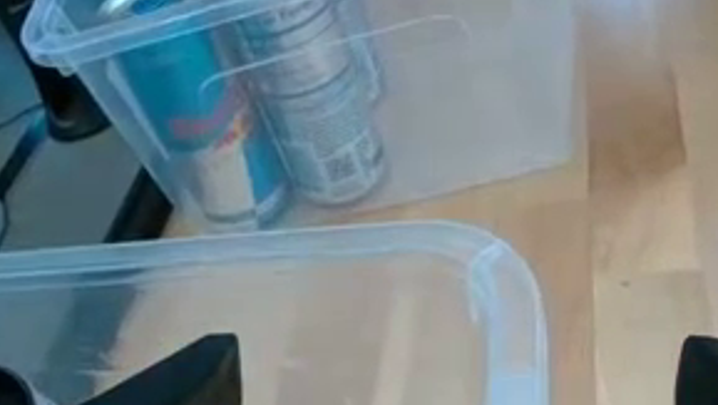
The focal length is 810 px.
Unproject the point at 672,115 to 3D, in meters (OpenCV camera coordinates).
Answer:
(0.170, -0.047, 0.437)

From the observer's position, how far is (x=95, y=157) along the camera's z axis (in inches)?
84.16

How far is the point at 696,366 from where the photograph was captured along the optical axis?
0.098 m

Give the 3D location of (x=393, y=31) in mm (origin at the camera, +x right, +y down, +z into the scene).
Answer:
(16, -78, 371)

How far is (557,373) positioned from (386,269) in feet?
0.528

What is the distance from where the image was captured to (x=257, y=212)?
1.448ft

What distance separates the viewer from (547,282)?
1.251ft

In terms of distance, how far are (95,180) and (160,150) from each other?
1.758 metres

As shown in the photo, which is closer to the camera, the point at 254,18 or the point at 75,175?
the point at 254,18

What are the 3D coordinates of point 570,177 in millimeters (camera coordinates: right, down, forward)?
(111, -13, 425)

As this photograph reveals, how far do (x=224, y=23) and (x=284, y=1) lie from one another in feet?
0.088

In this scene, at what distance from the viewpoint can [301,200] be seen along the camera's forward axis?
452 mm

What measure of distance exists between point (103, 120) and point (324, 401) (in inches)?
78.94

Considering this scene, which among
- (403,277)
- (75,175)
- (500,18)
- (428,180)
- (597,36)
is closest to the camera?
(403,277)

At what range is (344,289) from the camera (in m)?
0.223

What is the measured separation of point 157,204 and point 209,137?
0.098 metres

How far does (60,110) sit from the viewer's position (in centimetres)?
225.5

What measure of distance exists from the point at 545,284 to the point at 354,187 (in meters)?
0.118

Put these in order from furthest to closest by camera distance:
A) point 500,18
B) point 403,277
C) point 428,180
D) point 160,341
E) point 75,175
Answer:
point 75,175
point 428,180
point 500,18
point 160,341
point 403,277

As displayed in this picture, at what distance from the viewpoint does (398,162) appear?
0.432 meters

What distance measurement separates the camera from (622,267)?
37.5 cm

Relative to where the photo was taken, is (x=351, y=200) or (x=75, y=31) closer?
(x=75, y=31)

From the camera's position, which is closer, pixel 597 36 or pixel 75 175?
pixel 597 36
